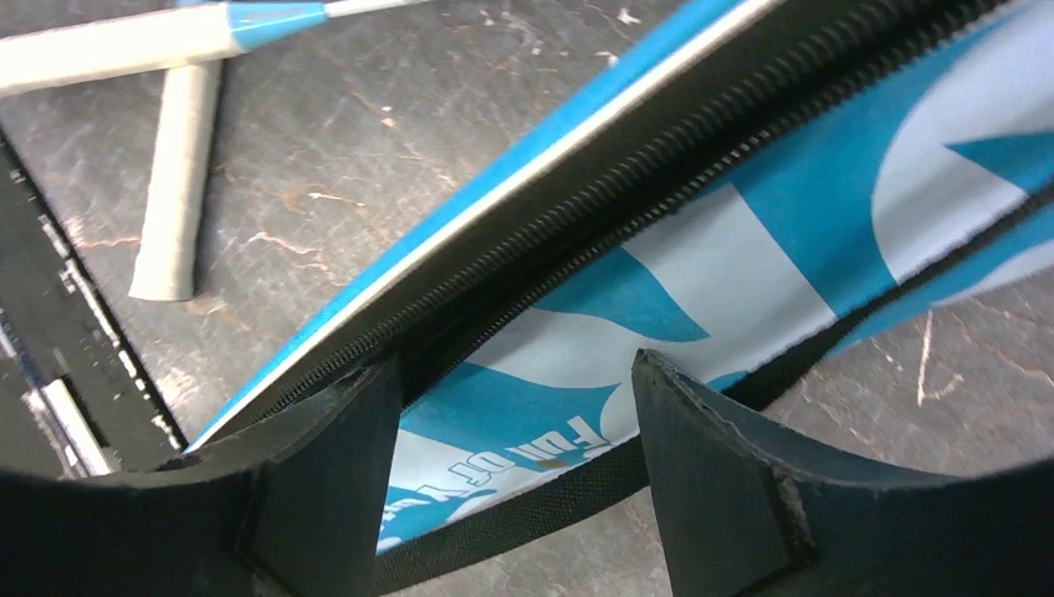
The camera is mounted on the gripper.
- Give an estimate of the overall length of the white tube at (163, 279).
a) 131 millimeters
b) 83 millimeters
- a) 131 millimeters
